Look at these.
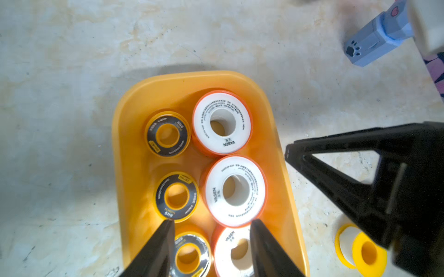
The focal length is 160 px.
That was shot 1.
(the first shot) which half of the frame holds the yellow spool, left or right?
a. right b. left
a
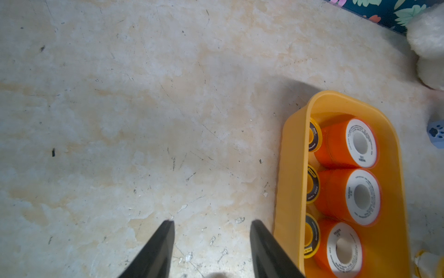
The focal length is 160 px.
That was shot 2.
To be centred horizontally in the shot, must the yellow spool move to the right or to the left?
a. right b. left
b
